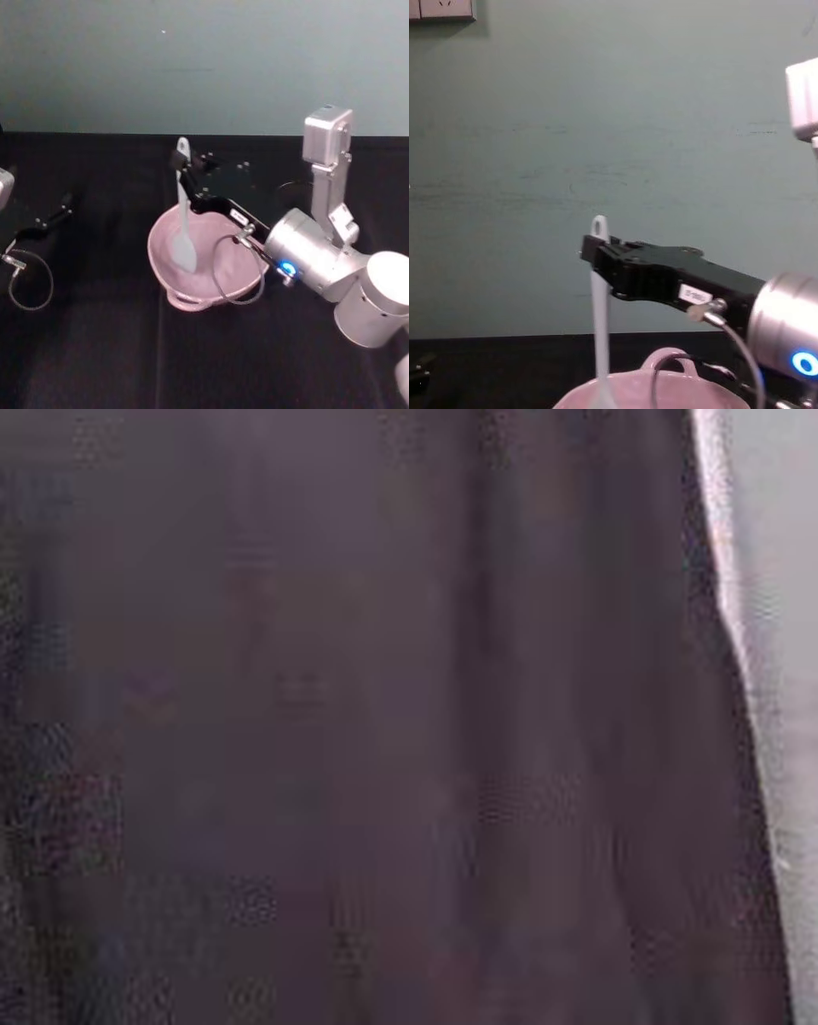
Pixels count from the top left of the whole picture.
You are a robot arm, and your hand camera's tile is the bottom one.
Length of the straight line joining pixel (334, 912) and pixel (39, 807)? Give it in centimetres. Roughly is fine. about 21 cm
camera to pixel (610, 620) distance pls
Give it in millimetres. about 862 mm
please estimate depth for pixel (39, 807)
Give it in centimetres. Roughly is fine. about 77 cm
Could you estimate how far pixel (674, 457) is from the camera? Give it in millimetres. about 847 mm
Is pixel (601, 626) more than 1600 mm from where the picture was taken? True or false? false
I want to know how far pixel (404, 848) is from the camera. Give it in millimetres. about 862 mm
